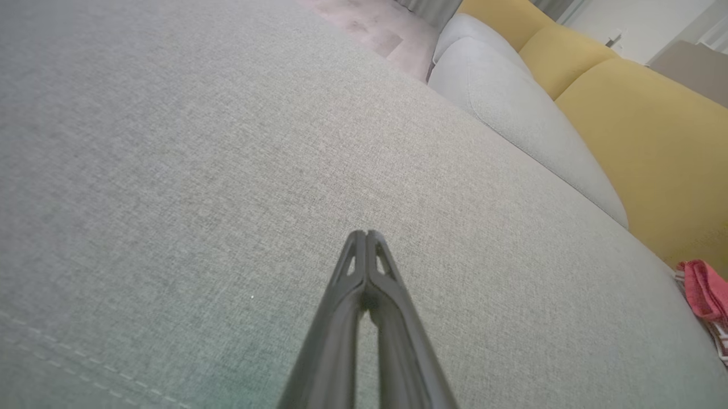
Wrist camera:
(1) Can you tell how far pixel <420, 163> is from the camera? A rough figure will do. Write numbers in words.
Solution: twenty-four centimetres
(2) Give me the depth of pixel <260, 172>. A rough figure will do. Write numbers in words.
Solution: sixteen centimetres
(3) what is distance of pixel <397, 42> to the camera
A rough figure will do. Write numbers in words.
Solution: one hundred ninety-five centimetres
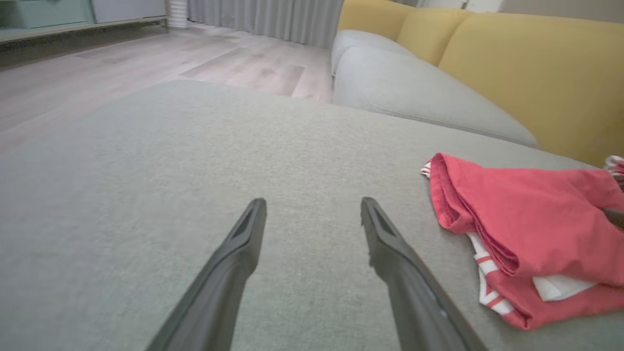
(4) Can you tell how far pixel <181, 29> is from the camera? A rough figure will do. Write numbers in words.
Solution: two hundred seventy-one centimetres
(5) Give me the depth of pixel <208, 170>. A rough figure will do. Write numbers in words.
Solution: twenty-three centimetres
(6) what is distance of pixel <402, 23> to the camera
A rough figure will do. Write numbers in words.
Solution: two hundred thirty-six centimetres
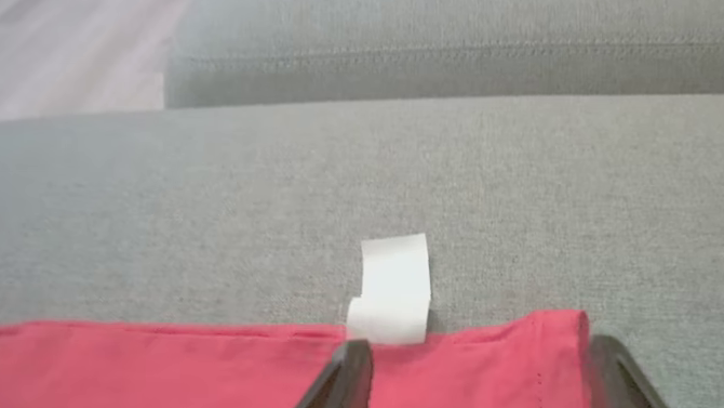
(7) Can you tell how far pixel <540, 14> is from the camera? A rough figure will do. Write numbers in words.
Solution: forty-two centimetres
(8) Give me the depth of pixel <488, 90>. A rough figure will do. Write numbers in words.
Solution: forty-three centimetres
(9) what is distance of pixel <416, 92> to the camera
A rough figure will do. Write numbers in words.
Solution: forty-four centimetres
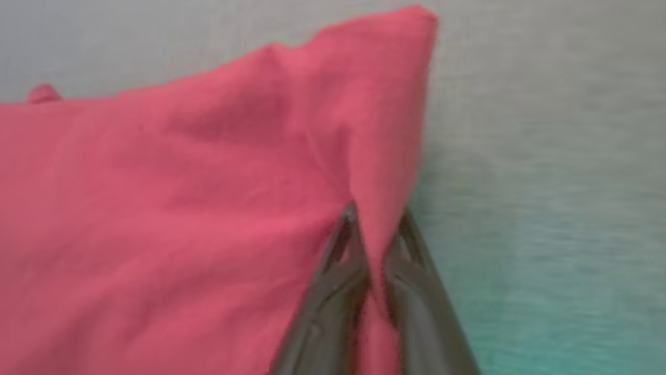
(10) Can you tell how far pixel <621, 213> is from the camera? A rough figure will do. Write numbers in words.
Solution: ten centimetres
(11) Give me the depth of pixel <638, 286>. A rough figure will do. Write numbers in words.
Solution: nine centimetres
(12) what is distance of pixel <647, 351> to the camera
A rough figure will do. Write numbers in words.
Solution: nine centimetres
